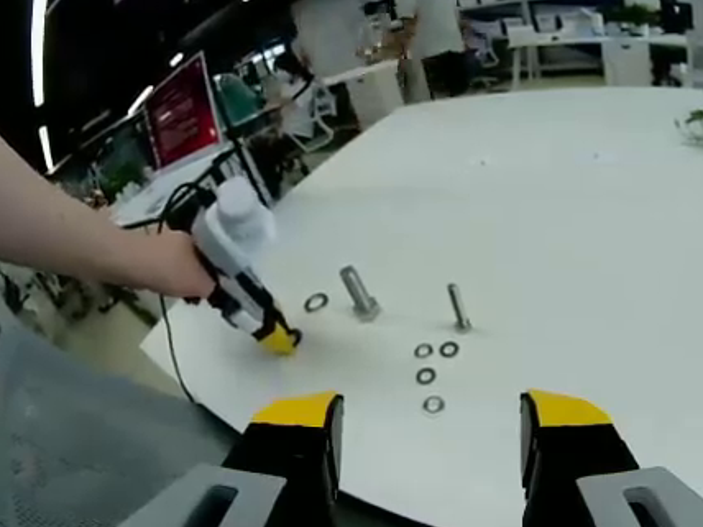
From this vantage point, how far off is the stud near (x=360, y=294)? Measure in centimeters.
From the lens, the stud near (x=360, y=294) is about 38.2 cm away.

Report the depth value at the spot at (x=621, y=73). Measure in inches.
The z-distance from the camera to the spot at (x=621, y=73) is 68.0 in.

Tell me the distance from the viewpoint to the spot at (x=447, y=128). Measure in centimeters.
The spot at (x=447, y=128) appears at a camera distance of 83.6 cm.

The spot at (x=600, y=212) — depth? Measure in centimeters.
The range from the camera to the spot at (x=600, y=212) is 37.1 cm.

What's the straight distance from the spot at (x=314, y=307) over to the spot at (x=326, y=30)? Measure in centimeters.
As the crow flies, the spot at (x=314, y=307) to the spot at (x=326, y=30) is 570.3 cm.

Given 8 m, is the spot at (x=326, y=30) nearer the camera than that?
Yes.

